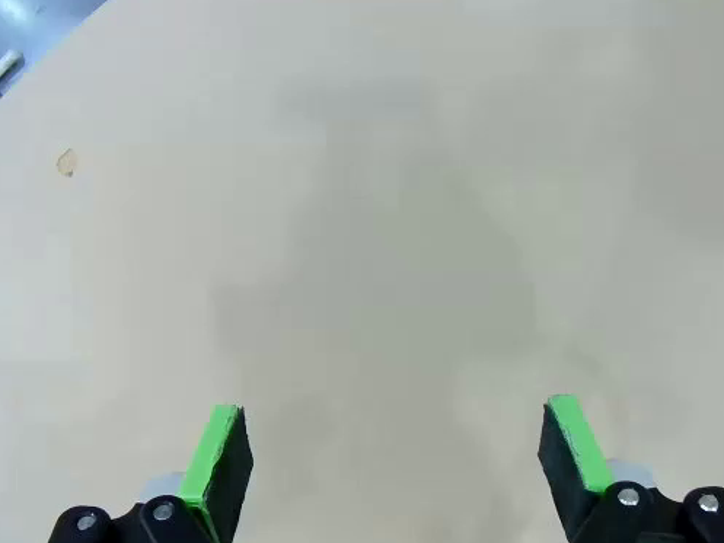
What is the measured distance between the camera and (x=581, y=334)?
239 millimetres

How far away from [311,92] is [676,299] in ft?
0.72

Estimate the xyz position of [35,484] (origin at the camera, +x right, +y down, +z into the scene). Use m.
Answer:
(-0.218, 0.139, 0.284)

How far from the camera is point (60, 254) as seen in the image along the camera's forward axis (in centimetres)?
29.5

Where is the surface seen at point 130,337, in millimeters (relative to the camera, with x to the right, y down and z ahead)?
(-132, 37, 280)

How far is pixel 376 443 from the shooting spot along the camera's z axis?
0.25 metres

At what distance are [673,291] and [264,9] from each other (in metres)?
0.28

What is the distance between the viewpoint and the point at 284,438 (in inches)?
10.17

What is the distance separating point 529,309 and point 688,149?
0.12 metres

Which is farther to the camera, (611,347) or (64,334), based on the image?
(64,334)

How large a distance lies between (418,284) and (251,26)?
7.18 inches

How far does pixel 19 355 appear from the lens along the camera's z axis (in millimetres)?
294

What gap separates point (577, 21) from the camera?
255 mm

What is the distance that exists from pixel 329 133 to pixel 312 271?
7.3 centimetres

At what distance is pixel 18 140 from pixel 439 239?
0.30 meters

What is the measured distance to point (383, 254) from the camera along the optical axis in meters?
0.26

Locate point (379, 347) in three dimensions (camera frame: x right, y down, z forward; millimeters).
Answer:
(8, 37, 255)

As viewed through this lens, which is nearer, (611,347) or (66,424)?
(611,347)

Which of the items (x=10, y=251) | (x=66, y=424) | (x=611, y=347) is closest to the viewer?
(x=611, y=347)

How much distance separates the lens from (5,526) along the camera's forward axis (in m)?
0.29

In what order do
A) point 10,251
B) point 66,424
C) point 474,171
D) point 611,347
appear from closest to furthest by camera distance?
point 611,347 → point 474,171 → point 66,424 → point 10,251

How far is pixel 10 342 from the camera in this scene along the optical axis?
0.974 ft

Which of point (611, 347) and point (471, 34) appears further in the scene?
point (471, 34)
